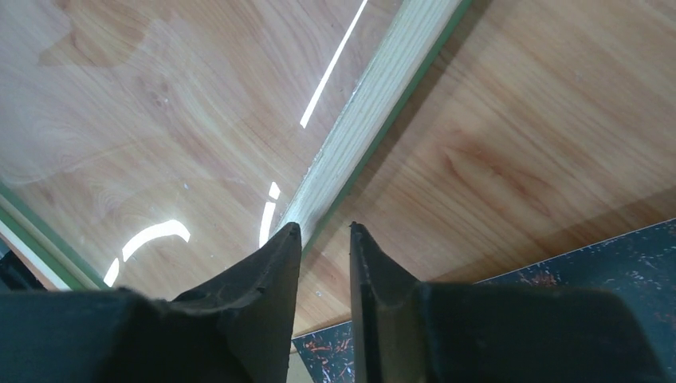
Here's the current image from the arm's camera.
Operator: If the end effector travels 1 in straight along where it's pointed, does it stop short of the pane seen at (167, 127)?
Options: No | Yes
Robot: Yes
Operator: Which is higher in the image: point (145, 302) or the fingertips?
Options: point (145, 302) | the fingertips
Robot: the fingertips
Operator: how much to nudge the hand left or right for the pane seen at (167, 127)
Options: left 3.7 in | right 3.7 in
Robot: left 3.7 in
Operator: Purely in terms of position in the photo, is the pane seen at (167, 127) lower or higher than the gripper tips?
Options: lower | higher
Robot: higher
